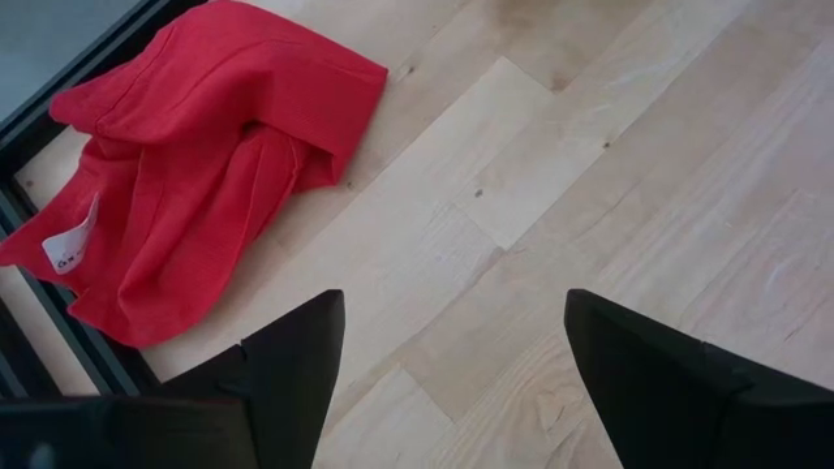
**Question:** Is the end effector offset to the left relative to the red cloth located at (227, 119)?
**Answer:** no

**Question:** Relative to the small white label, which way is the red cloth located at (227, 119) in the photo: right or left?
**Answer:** right

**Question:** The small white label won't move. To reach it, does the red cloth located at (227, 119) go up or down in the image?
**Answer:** down

